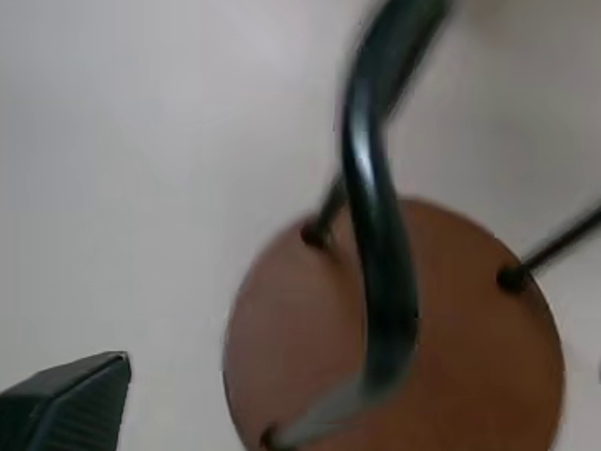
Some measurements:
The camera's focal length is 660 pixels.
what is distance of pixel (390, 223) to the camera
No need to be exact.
approx. 0.08 m
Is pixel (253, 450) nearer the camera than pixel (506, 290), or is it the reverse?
pixel (253, 450)
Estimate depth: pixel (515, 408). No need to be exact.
approx. 0.21 m
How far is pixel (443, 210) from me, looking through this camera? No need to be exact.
approx. 0.23 m
